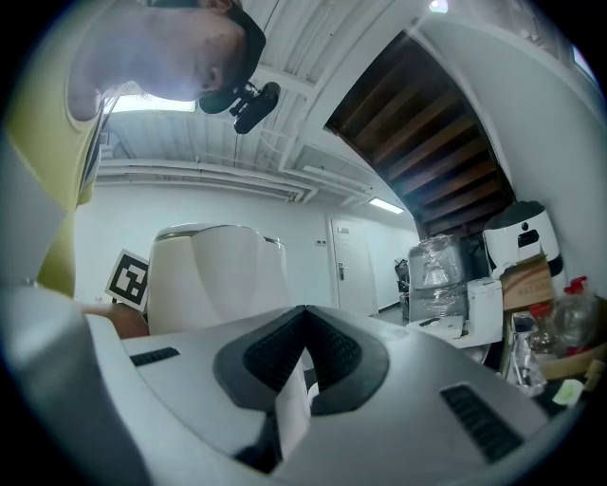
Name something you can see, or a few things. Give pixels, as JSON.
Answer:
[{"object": "thin white strip", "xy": [292, 414]}]

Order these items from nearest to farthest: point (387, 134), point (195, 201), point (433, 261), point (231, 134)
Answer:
point (433, 261)
point (387, 134)
point (231, 134)
point (195, 201)

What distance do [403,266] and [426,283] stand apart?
2.855m

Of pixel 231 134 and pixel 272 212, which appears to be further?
pixel 272 212

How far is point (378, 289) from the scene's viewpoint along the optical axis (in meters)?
2.989

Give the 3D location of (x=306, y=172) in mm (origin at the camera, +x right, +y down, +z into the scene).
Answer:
(24, -1014, 2010)

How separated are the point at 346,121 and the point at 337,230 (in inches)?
76.40

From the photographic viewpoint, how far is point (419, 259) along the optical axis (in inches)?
45.07

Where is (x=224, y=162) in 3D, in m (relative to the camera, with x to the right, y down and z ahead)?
(-1.267, -1.220, 1.916)

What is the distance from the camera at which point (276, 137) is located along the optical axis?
1.652 m

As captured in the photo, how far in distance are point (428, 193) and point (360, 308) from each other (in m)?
2.345

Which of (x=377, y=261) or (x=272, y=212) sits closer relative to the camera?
(x=272, y=212)

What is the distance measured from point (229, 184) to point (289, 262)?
1565 mm

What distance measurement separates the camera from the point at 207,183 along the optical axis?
1.848 m

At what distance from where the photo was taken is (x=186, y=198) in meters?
1.772

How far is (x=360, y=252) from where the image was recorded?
9.821 ft

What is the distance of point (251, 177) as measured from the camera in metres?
1.952

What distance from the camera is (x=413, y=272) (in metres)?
1.187
